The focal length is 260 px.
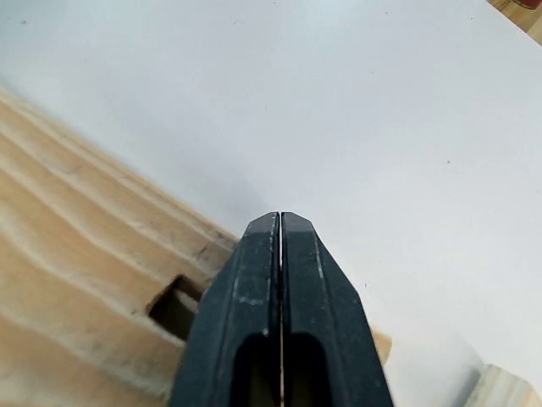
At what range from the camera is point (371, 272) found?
0.118 metres

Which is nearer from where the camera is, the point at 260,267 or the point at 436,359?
the point at 260,267

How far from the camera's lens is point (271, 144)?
13.0 cm

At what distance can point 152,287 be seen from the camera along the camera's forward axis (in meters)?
0.085

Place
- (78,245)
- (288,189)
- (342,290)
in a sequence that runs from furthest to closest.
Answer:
(288,189)
(78,245)
(342,290)

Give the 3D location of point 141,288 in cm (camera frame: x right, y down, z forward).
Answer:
(-4.4, 2.5, 8.4)

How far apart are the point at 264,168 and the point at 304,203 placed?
0.025 meters

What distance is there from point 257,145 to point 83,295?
9.1 centimetres

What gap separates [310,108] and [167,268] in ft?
0.373

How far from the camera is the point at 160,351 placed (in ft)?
0.252

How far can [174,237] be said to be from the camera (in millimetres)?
94

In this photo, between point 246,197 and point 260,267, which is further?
point 246,197

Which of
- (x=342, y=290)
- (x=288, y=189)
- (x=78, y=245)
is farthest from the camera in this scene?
(x=288, y=189)

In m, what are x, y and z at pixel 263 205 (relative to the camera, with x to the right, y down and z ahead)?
(-0.005, -0.003, 0.113)

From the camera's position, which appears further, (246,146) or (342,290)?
(246,146)

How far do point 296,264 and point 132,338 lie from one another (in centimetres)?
5.6

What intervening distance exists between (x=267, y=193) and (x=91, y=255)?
0.069 m

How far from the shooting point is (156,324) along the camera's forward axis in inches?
3.17

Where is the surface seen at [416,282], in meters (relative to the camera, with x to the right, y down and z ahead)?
(0.066, 0.033, 0.120)

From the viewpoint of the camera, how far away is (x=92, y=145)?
105 millimetres

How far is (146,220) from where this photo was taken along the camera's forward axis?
0.312ft

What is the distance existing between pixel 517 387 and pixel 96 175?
190mm

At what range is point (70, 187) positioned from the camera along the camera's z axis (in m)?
0.095
